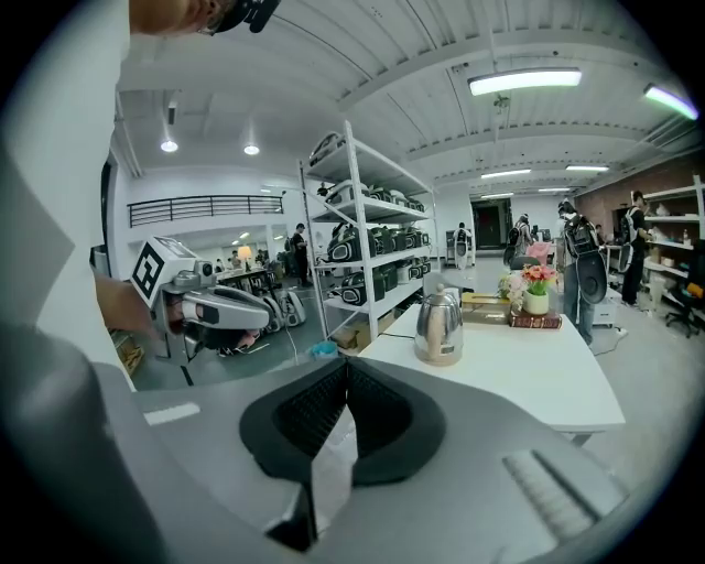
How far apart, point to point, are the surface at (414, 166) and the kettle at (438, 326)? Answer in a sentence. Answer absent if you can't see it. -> The distance separating the surface at (414, 166) and the kettle at (438, 326) is roughly 4.28 metres.
